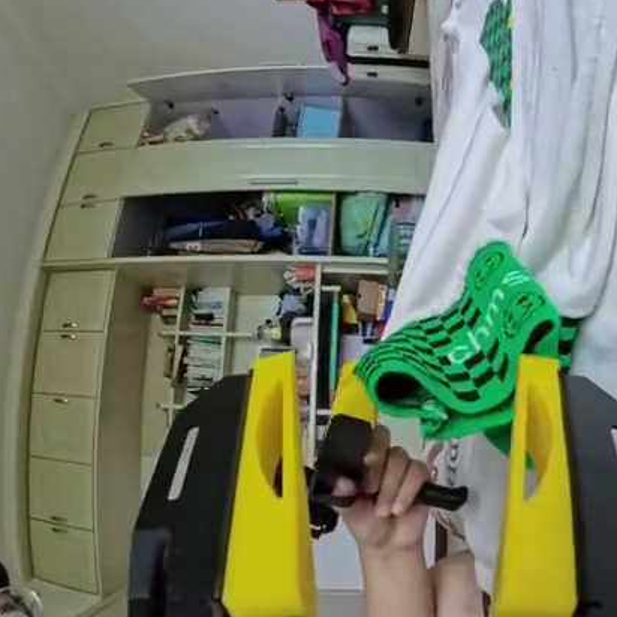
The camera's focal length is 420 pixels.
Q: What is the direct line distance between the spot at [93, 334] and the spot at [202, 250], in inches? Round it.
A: 46
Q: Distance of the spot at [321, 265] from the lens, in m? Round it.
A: 3.33
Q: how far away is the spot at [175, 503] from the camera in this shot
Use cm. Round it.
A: 8
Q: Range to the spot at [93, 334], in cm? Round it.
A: 343
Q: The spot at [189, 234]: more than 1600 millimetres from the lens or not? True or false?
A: true
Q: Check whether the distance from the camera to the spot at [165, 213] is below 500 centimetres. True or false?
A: true
